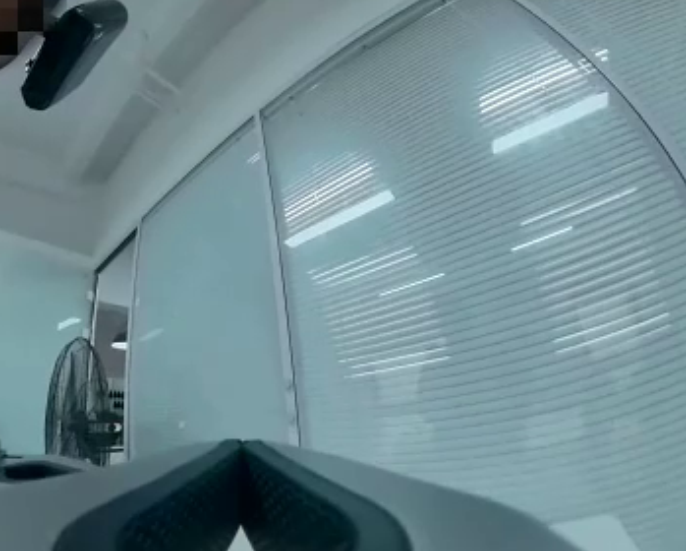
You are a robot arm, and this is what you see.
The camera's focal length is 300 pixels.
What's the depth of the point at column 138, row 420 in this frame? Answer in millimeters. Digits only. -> 1108
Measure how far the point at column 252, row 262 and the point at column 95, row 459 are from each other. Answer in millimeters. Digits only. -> 1044
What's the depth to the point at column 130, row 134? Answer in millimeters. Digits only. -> 1984
